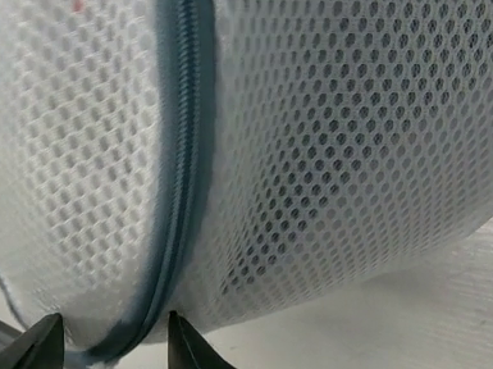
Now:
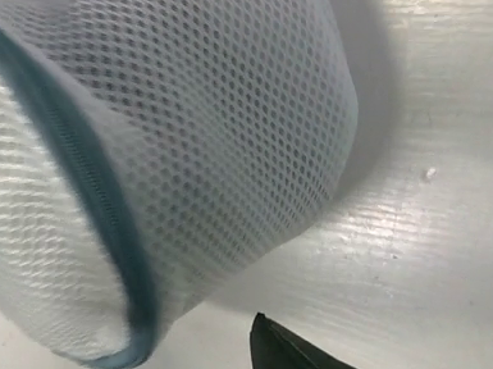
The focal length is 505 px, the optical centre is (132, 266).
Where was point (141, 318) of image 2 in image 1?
moved
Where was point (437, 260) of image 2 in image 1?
out of view
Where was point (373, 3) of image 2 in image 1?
out of view
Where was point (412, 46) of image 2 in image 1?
out of view
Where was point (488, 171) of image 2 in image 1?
out of view
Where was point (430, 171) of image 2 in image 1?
out of view
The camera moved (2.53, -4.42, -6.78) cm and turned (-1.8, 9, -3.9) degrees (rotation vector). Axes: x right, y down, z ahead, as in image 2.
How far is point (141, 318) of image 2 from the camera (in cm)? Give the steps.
Same point in image 1: it moved, so can't triangulate
Depth: about 15.0 cm
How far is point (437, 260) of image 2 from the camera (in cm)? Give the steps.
Same point in image 1: out of view, so can't triangulate
Depth: about 21.8 cm
